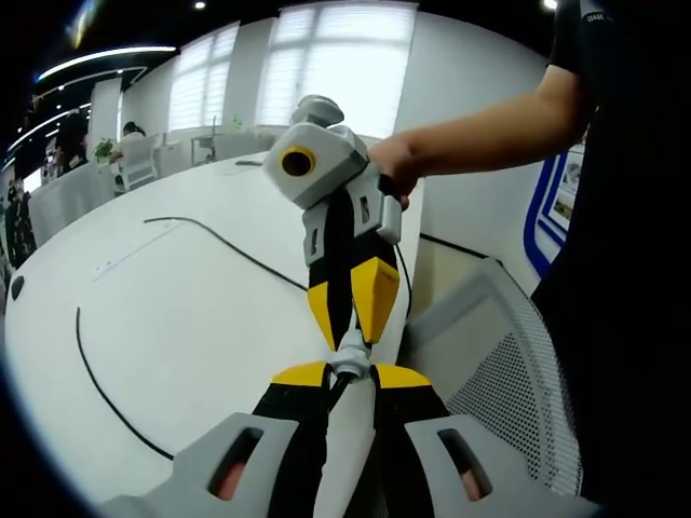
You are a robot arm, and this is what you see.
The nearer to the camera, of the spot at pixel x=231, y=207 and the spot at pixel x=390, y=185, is the spot at pixel x=390, y=185.
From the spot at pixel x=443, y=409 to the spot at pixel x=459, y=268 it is 2297 millimetres.
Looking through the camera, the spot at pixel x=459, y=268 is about 2095 millimetres away.
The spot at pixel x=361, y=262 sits 143 millimetres from the camera.
